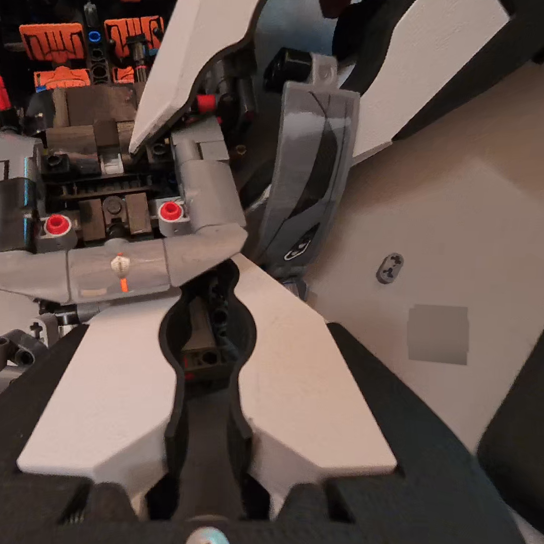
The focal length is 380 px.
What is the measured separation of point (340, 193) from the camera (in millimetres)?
127

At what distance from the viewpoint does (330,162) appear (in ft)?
0.39

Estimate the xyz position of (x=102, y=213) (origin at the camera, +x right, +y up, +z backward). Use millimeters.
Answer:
(-58, 20, -121)

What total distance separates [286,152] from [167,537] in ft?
0.32

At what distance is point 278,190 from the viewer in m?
0.12

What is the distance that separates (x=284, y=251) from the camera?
0.14 meters

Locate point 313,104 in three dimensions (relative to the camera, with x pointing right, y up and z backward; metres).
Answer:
(0.010, 0.047, -0.113)

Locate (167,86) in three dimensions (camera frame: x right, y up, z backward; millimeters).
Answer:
(-32, 56, -113)

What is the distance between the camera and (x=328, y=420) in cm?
7.2

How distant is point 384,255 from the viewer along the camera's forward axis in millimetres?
190

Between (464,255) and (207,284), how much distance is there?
13.6 centimetres

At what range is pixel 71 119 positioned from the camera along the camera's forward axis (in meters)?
0.12

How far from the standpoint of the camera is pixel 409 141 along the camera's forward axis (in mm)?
213

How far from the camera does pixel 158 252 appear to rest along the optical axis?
3.66 inches

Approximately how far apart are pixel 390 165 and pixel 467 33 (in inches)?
3.37
